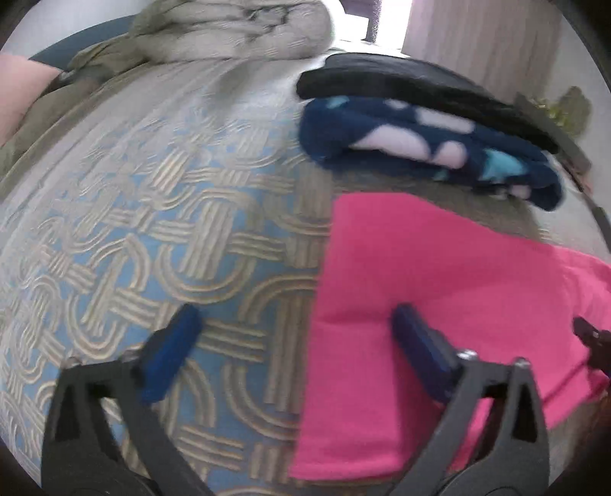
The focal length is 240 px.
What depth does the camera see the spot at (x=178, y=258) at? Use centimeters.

12.7 centimeters.

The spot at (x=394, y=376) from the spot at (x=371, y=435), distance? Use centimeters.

3.1 centimeters.

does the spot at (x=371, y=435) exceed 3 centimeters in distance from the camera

Yes.

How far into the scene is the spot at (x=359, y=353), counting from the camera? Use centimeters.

9.9 centimeters.

